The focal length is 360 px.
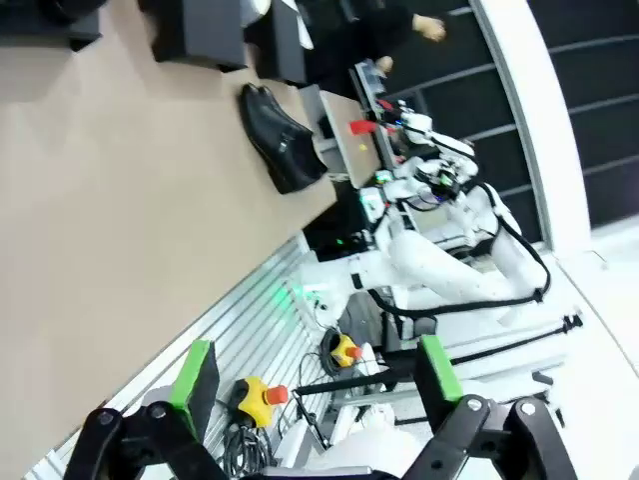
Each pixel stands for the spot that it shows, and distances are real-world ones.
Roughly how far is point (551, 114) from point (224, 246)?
415.5 centimetres

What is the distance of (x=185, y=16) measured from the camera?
0.476 m

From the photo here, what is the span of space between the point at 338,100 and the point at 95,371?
7.067ft

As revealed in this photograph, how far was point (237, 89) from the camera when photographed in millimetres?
751

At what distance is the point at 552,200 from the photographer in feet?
11.517

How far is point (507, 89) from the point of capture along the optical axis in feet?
11.689

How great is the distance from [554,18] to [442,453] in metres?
4.737

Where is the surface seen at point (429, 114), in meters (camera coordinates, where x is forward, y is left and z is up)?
(4.036, -1.335, 1.575)

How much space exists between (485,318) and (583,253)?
5.091 ft

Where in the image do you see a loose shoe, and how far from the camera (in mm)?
(282, 138), 750 mm

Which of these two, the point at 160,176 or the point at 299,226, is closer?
the point at 160,176

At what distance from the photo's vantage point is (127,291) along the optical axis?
37.2 centimetres

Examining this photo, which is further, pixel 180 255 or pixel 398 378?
pixel 398 378

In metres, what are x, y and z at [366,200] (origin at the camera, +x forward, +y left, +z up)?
(2.047, -0.274, 0.256)

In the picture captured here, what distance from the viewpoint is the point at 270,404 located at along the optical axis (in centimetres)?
65.3

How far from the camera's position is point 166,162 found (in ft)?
1.607

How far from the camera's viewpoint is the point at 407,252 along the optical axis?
3.069 ft

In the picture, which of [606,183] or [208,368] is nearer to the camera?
[208,368]
